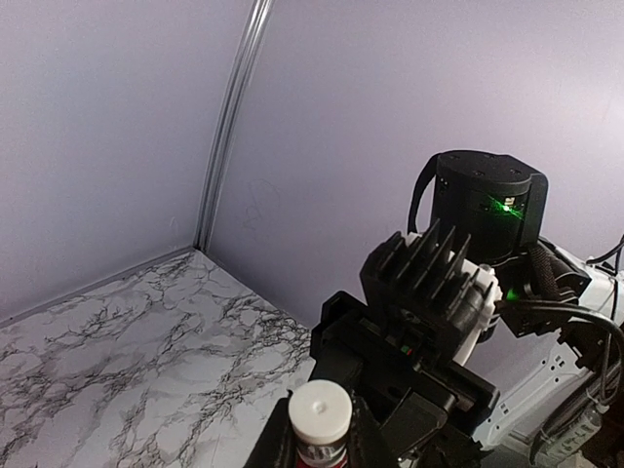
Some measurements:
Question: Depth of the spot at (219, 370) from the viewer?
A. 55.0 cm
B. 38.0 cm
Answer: A

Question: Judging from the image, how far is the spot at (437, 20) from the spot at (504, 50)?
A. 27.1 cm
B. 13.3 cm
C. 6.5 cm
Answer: B

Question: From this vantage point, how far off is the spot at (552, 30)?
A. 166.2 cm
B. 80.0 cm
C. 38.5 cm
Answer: C

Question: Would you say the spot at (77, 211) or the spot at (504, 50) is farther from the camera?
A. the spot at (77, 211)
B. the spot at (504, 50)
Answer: A

